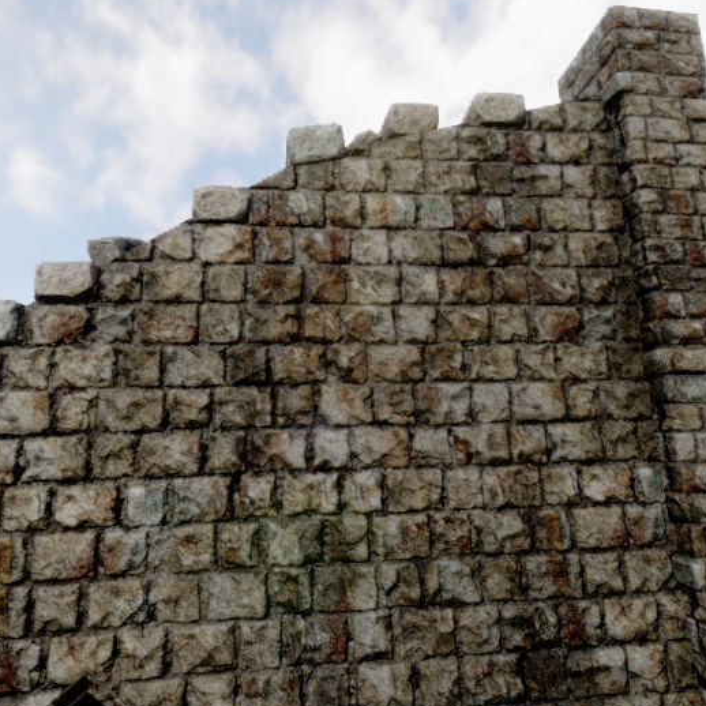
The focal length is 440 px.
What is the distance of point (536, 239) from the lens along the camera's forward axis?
18.3 ft

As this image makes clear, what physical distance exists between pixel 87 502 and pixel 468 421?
163 inches

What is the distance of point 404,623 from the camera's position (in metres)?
4.54

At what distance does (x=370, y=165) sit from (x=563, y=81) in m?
4.02

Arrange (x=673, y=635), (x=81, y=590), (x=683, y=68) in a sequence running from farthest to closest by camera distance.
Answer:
(x=683, y=68)
(x=673, y=635)
(x=81, y=590)

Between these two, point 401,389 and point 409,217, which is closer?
point 401,389

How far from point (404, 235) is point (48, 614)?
18.0 ft

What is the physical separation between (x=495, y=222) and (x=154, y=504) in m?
5.12

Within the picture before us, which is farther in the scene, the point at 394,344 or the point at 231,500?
the point at 394,344

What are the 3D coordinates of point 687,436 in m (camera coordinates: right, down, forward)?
(3.78, 0.95, 5.04)

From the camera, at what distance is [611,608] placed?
15.8 ft

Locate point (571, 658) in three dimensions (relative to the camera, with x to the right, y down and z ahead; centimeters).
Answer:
(231, 324, 467)

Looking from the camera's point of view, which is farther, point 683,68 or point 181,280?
point 683,68

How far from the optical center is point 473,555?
4.77 metres

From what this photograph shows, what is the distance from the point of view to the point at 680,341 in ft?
17.2

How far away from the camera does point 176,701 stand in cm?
416

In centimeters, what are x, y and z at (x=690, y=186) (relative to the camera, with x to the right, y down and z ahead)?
(425, -211, 564)

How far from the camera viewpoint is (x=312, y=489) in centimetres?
471

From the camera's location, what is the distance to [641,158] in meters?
5.62

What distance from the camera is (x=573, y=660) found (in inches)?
184

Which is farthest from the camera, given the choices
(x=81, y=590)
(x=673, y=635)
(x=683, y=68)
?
(x=683, y=68)

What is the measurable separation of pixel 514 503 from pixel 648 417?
78.2 inches

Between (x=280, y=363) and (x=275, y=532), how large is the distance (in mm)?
1808
